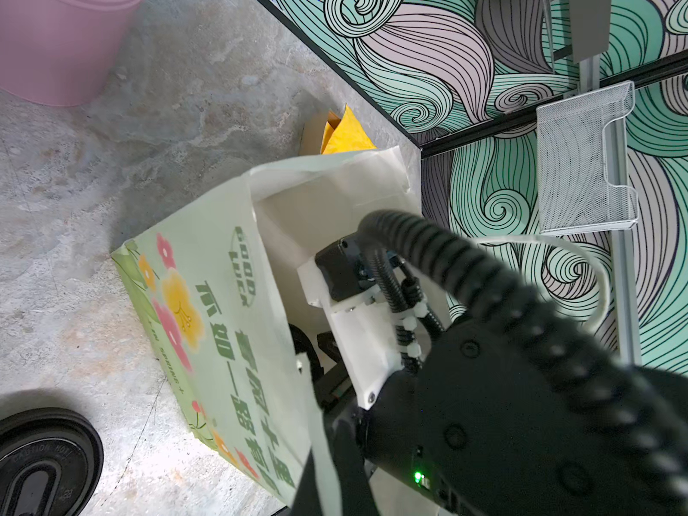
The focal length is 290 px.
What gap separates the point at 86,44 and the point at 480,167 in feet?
2.764

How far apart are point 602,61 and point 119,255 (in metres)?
0.894

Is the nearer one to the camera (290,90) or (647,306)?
(290,90)

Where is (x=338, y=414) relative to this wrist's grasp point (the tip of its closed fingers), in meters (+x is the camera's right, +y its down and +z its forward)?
(0.001, 0.030, 0.067)

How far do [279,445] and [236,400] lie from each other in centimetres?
4.6

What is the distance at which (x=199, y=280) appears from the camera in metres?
0.169

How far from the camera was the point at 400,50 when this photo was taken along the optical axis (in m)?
0.594

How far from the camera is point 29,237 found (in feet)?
0.762

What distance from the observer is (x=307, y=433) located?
5.24 inches

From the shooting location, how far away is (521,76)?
65.5 centimetres

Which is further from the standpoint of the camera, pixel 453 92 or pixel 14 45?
pixel 453 92

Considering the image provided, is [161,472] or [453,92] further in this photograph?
[453,92]

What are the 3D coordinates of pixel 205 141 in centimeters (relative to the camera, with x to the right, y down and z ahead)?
(-17.7, -13.8, 36.2)

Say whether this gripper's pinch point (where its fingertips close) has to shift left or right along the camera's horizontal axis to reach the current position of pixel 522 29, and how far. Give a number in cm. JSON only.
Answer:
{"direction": "right", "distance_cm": 32.8}

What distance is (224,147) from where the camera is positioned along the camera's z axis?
38.2 cm

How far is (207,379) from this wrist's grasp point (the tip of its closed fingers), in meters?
0.159

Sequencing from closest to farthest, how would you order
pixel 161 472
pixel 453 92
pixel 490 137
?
1. pixel 161 472
2. pixel 453 92
3. pixel 490 137

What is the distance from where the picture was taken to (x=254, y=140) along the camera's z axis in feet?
1.377

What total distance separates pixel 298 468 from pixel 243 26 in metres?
0.515

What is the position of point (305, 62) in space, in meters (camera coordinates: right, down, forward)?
(-0.069, -0.325, 0.519)

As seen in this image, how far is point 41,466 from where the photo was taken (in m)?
0.199

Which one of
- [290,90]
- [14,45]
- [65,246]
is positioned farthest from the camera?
[290,90]

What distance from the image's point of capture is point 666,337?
580mm

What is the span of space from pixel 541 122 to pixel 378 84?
37.1 cm

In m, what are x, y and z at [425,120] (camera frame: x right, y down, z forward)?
(0.219, -0.348, 0.800)

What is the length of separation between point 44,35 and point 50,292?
18.5 centimetres

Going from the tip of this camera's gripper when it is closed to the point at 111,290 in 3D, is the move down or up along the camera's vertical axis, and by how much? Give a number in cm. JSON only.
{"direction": "up", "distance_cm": 2.3}
